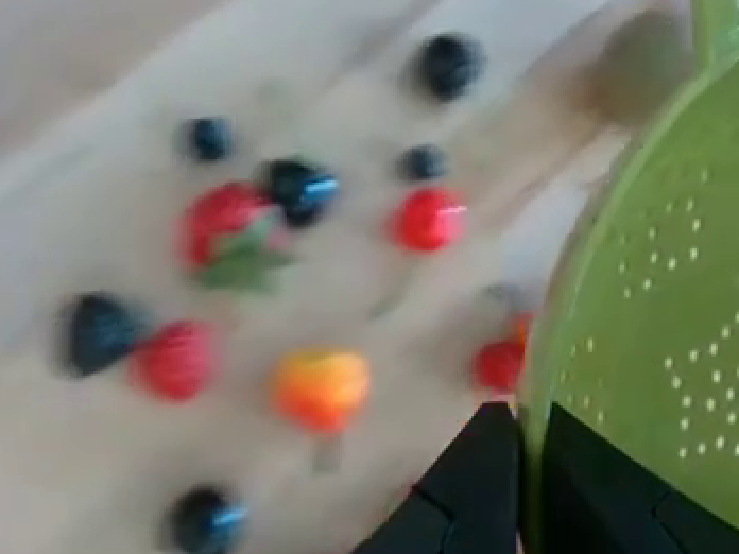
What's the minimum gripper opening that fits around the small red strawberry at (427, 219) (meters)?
Around 0.026 m

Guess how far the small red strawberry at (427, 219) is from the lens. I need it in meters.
Around 0.259 m

